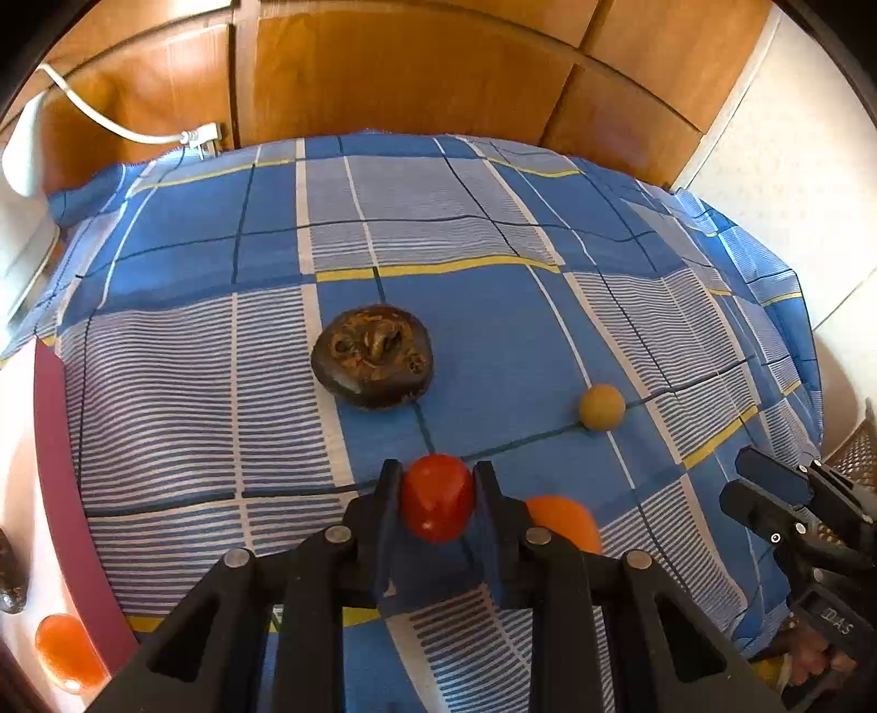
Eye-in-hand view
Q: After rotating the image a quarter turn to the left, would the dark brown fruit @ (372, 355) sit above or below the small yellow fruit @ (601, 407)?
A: Below.
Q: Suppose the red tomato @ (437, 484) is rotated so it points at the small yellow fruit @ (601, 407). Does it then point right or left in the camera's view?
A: Right.
